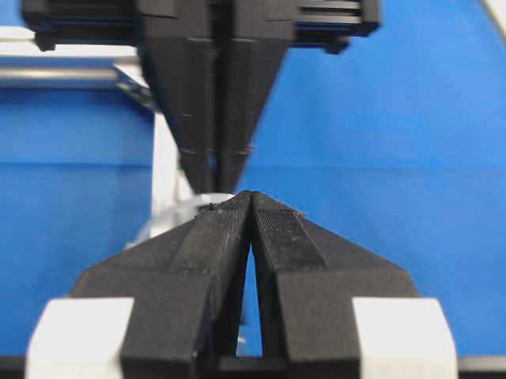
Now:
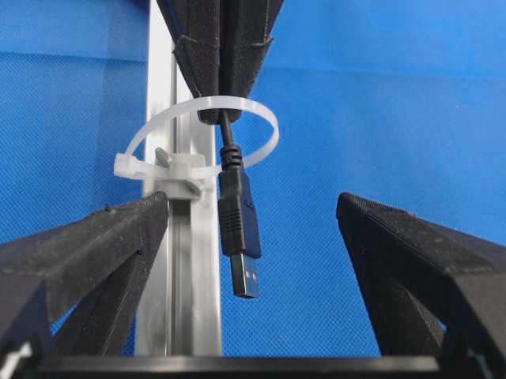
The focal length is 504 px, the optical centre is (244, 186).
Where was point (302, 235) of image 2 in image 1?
hidden
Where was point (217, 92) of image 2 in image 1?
[209, 190]
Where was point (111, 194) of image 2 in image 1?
hidden
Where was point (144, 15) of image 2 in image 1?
[150, 127]
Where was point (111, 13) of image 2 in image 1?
[121, 127]
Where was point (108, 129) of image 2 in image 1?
[120, 223]
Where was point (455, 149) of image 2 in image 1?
[418, 229]
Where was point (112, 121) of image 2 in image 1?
[123, 217]
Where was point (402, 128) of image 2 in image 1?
[371, 213]
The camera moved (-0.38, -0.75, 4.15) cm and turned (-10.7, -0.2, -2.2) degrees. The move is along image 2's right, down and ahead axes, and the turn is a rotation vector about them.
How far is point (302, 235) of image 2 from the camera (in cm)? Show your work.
Match in image 1: hidden, so can't triangulate
Depth ~ 22.7 cm
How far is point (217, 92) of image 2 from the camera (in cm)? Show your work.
Match in image 1: (209, 190)
Lens distortion: small
With the camera's turn undone = (209, 190) rotated by (10.7, 0.2, 2.2) degrees = (212, 94)
Shift in x = 212 - 217 = -5 px, too small to triangulate
Depth ~ 15.8 cm
